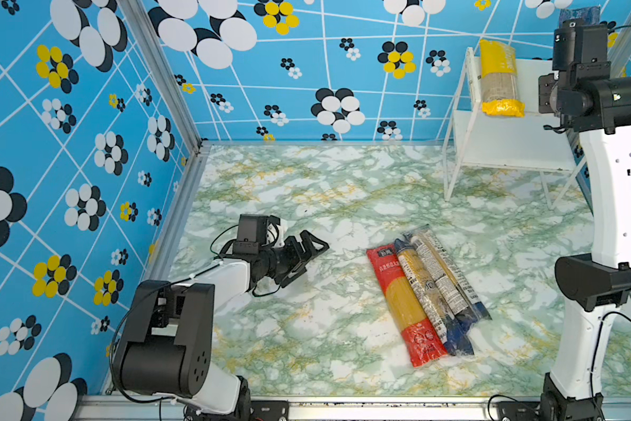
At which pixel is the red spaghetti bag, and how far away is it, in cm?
(417, 332), 82.5 cm
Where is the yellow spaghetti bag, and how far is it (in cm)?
(500, 96), 80.0 cm
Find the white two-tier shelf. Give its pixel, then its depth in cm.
(511, 144), 104.3 cm
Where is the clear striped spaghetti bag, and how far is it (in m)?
(456, 292), 0.886 m
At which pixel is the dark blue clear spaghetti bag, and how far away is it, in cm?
(445, 319), 83.2 cm
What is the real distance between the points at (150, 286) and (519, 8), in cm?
96.0
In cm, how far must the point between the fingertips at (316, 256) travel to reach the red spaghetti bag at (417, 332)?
28.3
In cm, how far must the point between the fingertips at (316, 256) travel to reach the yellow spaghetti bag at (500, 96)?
54.2
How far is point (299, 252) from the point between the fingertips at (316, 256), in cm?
10.2
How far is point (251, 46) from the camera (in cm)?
101.7
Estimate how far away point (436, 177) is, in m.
1.14
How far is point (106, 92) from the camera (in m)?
0.85
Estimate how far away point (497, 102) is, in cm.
79.3
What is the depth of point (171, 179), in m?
1.15
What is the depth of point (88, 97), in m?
0.81
